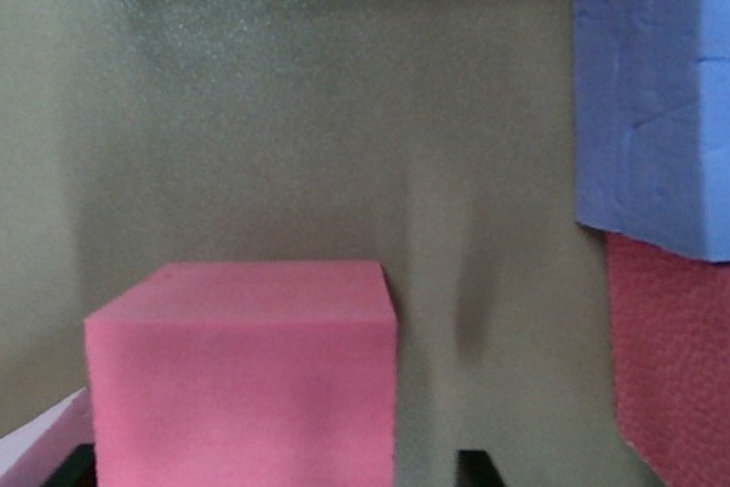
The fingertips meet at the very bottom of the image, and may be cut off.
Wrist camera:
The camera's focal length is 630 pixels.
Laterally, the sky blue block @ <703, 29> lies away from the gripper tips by 7.6 centimeters to the right.
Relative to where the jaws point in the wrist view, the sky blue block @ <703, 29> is 10.4 centimeters up.
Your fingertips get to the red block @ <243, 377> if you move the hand 0.4 centimeters to the left, 4.2 centimeters up and 4.3 centimeters back.
